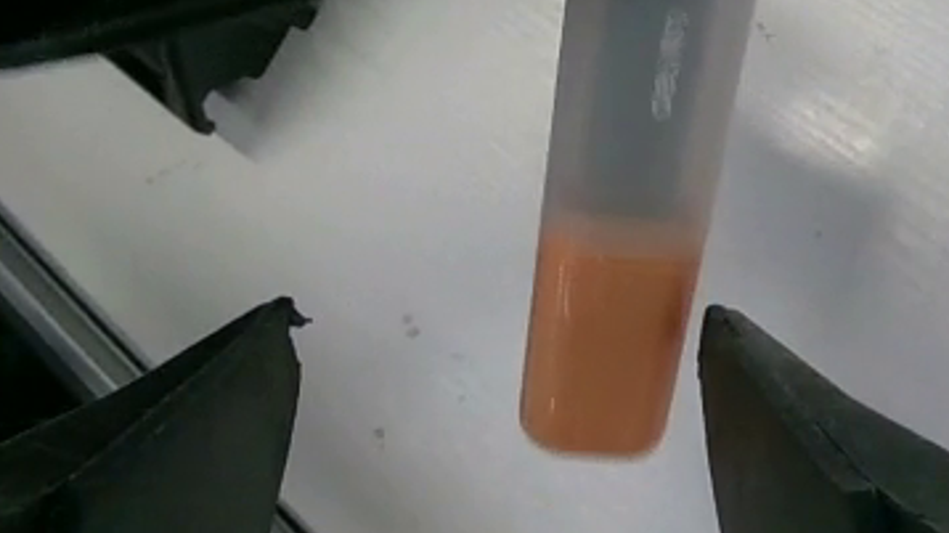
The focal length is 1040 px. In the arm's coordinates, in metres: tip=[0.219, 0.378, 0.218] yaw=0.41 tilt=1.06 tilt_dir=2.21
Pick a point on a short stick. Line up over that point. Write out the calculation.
Short stick: pixel (656, 49)
Spot straight below the gripper: (753, 346)
Gap right in the image ≈ 0.030 m, after correcting for the viewing angle (in raw pixels, the point is left of the landing spot)
Gap up in the image ≈ 0.034 m
Image right, in the arm's axes = (cos(yaw), sin(yaw)) = (cos(0.41), sin(0.41)) = (0.917, 0.399)
Image up, in the arm's axes = (-sin(yaw), cos(yaw)) = (-0.399, 0.917)
Move = gap right × image right + gap up × image up = 0.030 × (0.917, 0.399) + 0.034 × (-0.399, 0.917) = (0.014, 0.043) m
Target = tip + move = (0.219, 0.378) + (0.014, 0.043) = (0.233, 0.421) m
Distance to move = √(0.014² + 0.043²) = 0.045 m
Lined up already (within 0.02 m)? 0.045 ≥ 0.02, so no
